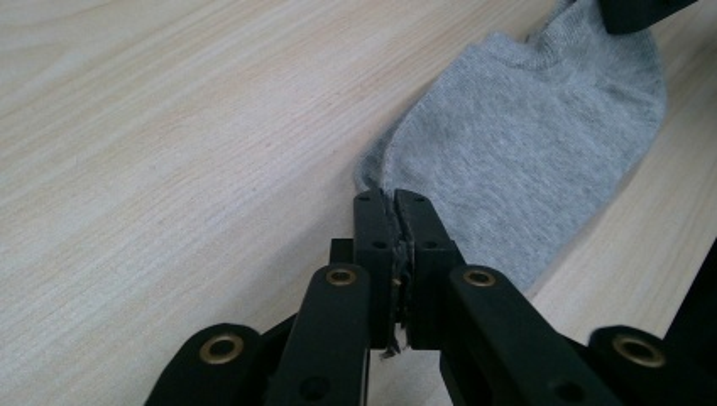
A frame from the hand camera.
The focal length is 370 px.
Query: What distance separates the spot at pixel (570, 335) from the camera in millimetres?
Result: 123 millimetres
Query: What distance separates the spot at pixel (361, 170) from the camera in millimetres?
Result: 138 millimetres
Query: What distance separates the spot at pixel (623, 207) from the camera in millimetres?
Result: 151 millimetres
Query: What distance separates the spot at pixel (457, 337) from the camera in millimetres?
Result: 67 millimetres
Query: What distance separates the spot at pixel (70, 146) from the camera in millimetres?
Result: 128 millimetres
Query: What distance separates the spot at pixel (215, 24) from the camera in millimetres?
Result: 161 millimetres
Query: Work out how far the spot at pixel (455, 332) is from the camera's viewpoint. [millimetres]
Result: 67 millimetres
